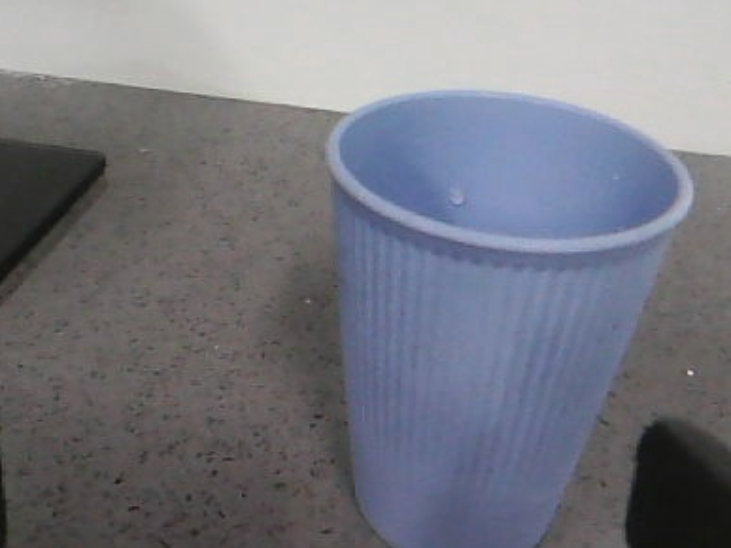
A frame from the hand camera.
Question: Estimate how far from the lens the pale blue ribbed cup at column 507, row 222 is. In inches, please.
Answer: Approx. 10 inches

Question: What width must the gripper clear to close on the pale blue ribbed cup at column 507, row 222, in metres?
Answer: Approx. 0.07 metres

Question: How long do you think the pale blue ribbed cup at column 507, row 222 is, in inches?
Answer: Approx. 5 inches

